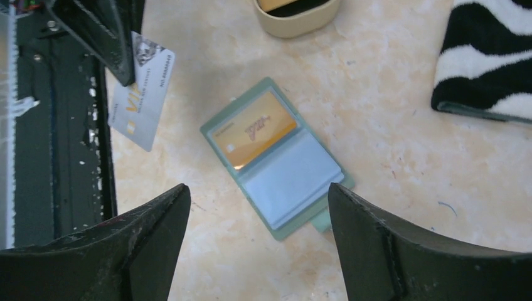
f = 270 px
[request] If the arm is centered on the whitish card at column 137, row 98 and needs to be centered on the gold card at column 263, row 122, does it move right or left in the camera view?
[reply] right
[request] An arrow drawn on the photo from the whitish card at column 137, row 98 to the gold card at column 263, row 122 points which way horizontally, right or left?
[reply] right
